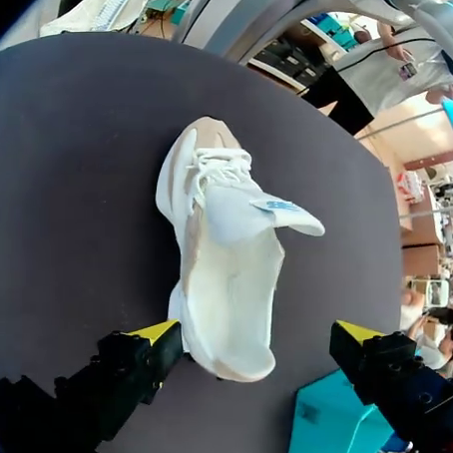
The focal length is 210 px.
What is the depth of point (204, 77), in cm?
27.3
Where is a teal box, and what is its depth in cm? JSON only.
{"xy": [333, 417], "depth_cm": 23.8}
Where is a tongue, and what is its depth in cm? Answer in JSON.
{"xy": [239, 214], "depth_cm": 11.7}
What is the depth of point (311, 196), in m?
0.386
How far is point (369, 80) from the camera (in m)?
0.671
